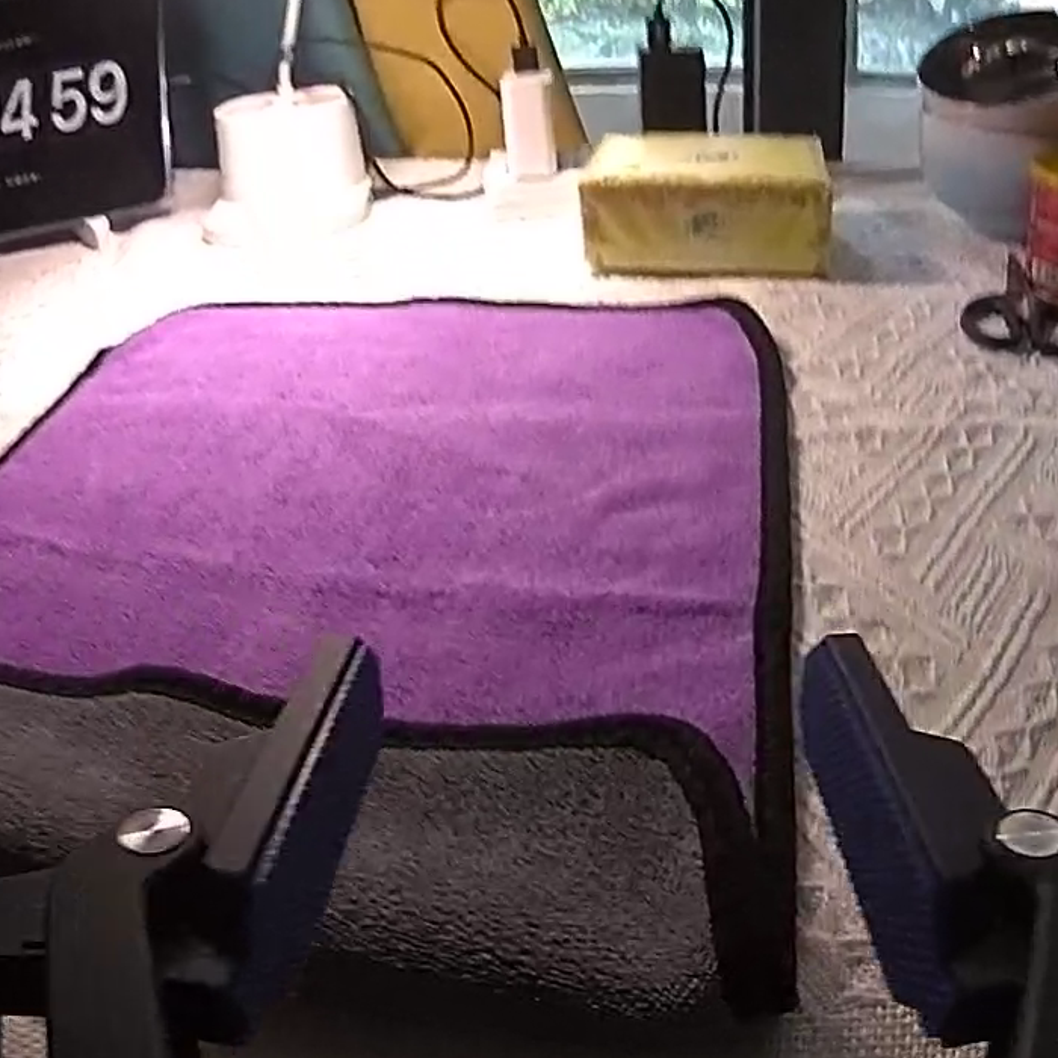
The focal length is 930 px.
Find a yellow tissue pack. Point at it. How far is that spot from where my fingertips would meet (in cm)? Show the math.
Where the fingertips would meet: at (596, 661), depth ≈ 12.9 cm
Yellow tissue pack: at (673, 206), depth ≈ 43.6 cm
Ahead = object depth − fingertip depth = 43.6 − 12.9 = 30.7 cm
Right of the fingertips ≈ 3.9 cm
Down from the fingertips ≈ -13.1 cm
Total distance = √(ahead² + right² + down²) = √(30.7² + 3.9² + (-13.1)²) = 33.6 cm
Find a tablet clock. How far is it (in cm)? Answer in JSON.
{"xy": [17, 117], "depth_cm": 53.8}
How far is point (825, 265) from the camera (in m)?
0.438
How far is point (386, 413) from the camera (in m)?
0.342
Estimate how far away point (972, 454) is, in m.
0.303
